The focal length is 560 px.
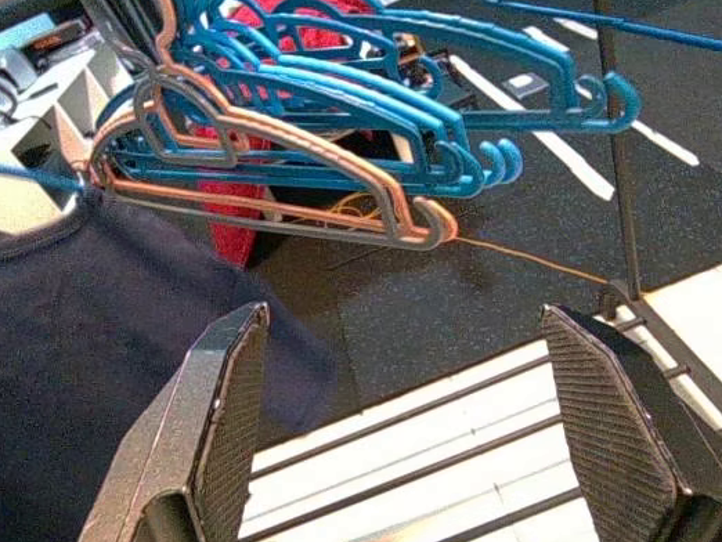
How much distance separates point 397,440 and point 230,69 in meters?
0.773

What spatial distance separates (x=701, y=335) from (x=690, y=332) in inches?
0.59

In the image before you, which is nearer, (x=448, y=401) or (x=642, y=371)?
(x=642, y=371)

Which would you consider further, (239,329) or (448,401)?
(448,401)

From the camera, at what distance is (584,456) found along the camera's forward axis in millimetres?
99

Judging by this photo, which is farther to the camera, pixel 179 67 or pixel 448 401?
pixel 448 401

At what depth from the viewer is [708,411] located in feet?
2.576

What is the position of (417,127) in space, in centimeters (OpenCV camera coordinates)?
(2.4, -6.3, 24.4)

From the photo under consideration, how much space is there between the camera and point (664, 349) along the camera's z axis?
78.1 centimetres

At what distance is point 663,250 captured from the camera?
0.998 metres

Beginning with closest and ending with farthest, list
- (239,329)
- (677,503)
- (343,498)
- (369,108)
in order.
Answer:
1. (677,503)
2. (239,329)
3. (369,108)
4. (343,498)

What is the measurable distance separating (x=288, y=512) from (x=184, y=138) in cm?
77.3

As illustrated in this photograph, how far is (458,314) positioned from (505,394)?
197mm

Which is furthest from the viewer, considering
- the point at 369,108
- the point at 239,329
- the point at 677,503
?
the point at 369,108

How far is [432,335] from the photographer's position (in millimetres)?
1066

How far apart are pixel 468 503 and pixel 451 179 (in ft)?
2.282

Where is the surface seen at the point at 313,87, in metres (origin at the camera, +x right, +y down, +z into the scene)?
(-0.022, -0.083, 0.253)

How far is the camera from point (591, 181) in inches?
47.60

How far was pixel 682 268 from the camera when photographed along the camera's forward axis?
3.144ft

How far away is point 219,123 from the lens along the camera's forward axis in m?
0.260

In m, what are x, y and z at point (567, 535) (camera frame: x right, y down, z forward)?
(0.270, 0.346, 0.759)

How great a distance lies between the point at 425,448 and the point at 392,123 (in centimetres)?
75.3

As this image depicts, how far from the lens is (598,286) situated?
39.21 inches
